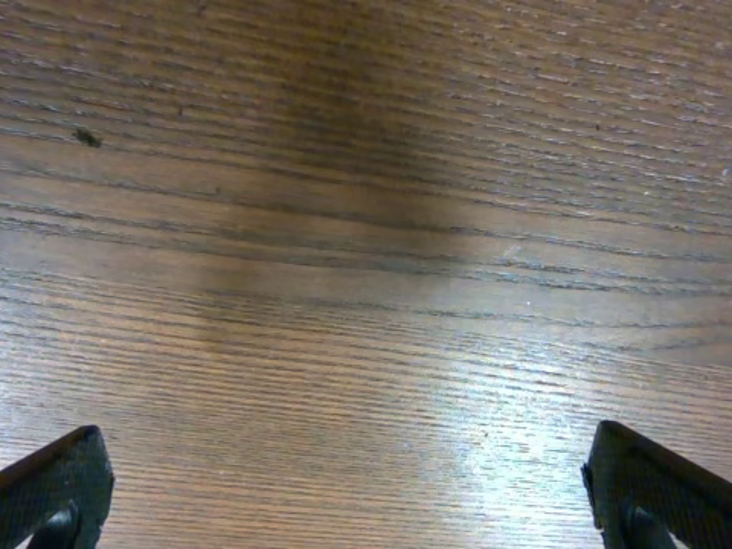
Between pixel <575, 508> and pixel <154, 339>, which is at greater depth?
pixel <575, 508>

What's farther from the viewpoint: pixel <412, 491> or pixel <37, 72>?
pixel <412, 491>

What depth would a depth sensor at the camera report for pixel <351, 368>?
12.5 cm

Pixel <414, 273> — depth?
11.8 cm

